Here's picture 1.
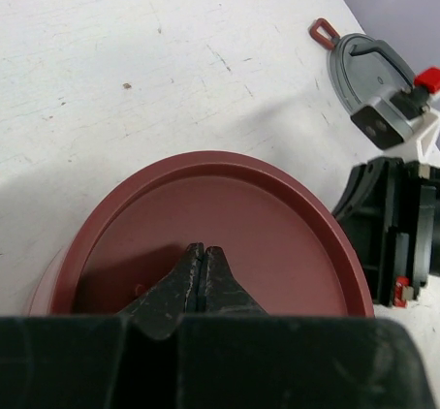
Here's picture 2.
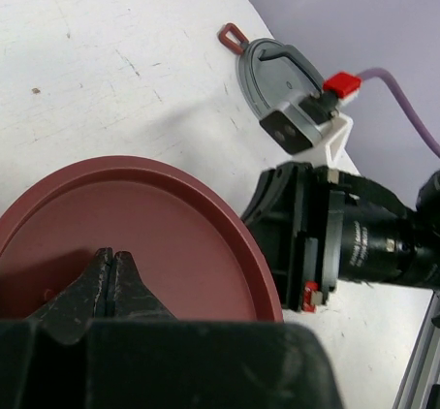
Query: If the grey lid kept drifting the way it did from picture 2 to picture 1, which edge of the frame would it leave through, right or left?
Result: right
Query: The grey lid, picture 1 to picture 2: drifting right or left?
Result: left
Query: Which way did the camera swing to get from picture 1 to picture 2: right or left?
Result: right
